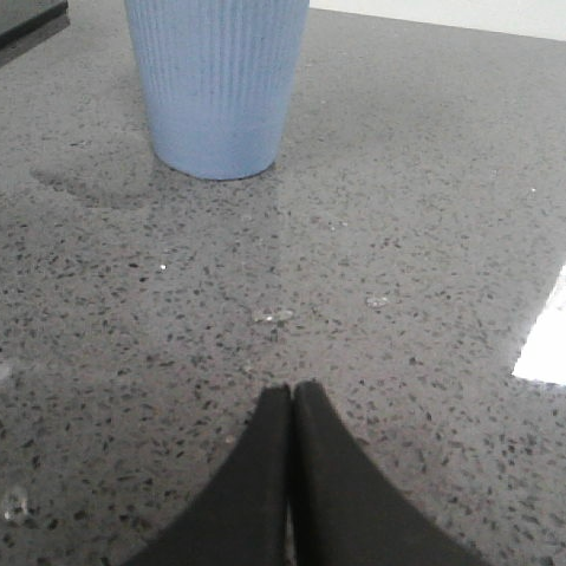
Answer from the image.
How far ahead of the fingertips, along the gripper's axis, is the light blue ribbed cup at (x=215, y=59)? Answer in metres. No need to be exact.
0.13
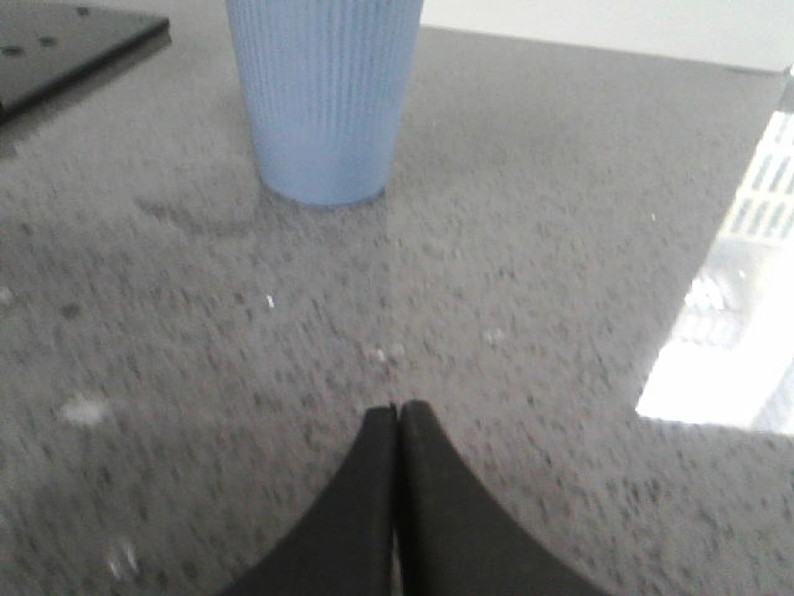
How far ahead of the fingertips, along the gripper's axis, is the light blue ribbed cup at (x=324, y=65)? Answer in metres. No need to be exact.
0.12
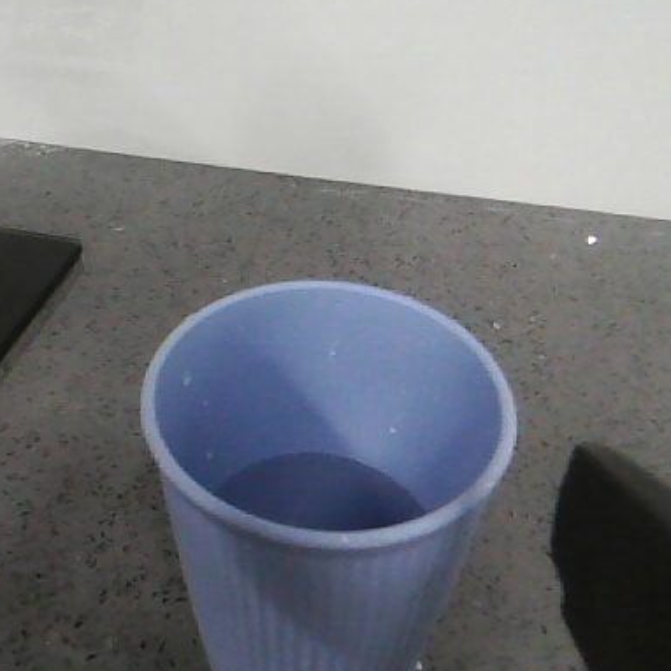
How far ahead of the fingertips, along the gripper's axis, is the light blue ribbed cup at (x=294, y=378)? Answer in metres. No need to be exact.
0.11
